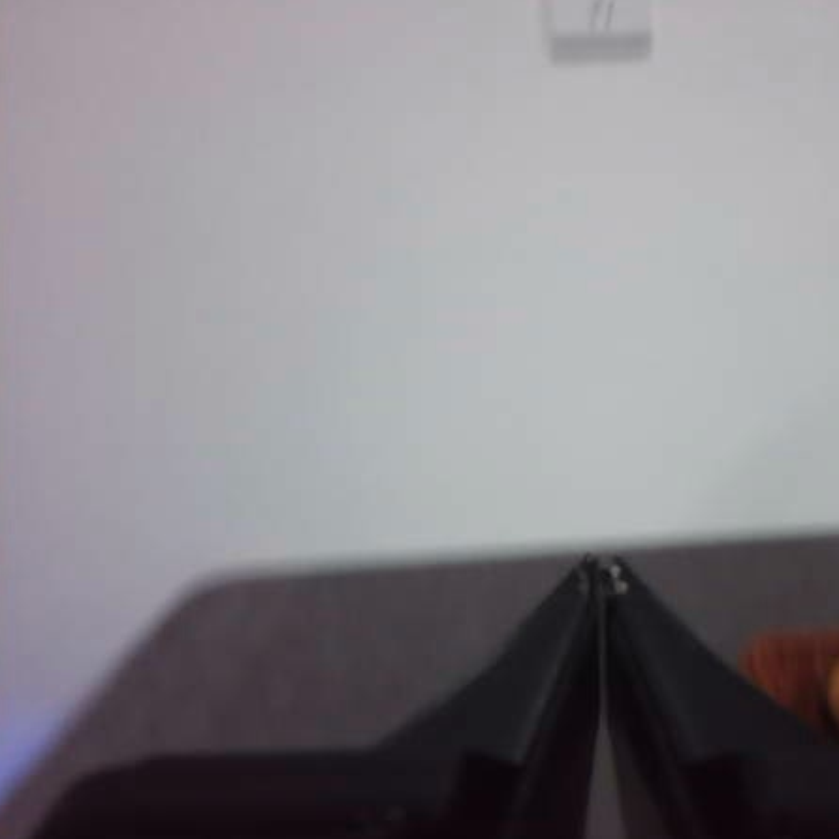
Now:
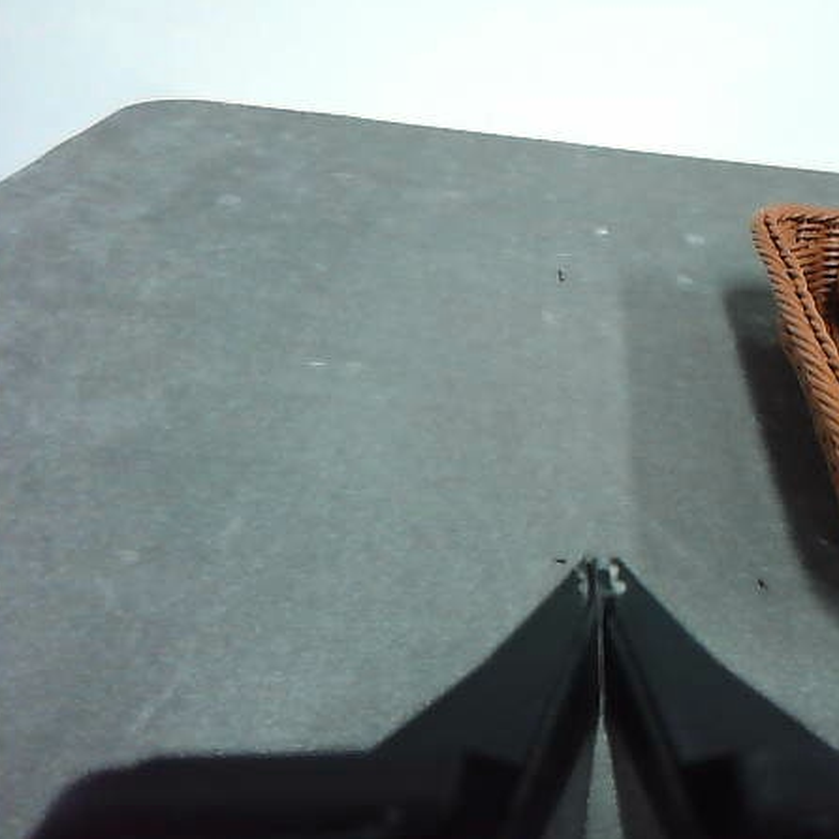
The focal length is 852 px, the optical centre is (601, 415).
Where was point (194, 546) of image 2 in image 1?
out of view
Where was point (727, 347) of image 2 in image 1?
hidden
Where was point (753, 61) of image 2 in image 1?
[721, 453]
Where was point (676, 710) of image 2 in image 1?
on the gripper
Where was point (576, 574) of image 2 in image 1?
on the gripper
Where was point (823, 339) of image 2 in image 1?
hidden
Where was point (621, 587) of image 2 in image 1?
on the gripper
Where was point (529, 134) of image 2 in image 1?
[538, 543]
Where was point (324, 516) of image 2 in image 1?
out of view
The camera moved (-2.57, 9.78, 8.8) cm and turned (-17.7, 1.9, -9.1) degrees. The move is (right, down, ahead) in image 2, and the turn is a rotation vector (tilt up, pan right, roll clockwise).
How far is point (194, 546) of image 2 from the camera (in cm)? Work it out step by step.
Match in image 1: out of view, so can't triangulate
Estimated depth ≈ 29.0 cm
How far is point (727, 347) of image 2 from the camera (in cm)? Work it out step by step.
Match in image 1: hidden, so can't triangulate
Estimated depth ≈ 46.3 cm
